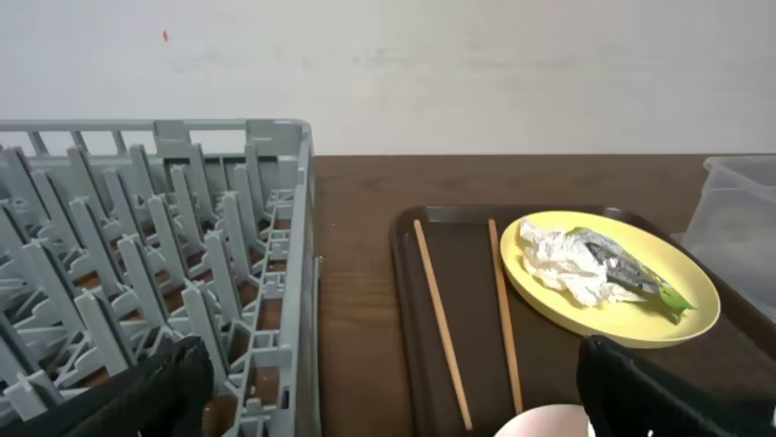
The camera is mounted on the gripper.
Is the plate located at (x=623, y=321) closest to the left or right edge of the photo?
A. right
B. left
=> A
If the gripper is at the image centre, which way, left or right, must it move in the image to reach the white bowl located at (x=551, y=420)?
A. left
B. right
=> B
